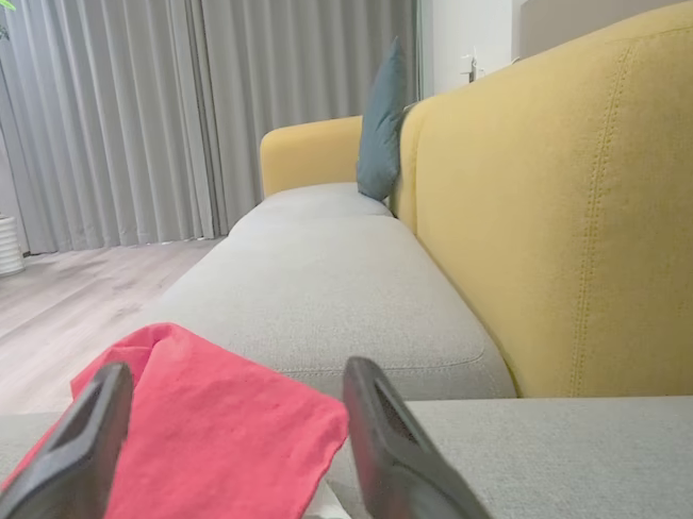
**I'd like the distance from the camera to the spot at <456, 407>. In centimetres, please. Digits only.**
45

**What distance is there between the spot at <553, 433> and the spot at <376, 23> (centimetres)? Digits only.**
357

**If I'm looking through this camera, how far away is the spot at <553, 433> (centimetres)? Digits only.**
39

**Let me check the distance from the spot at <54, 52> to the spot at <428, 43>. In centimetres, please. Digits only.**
249

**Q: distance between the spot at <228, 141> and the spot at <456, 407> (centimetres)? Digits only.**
352

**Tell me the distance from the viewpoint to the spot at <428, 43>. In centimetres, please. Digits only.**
325

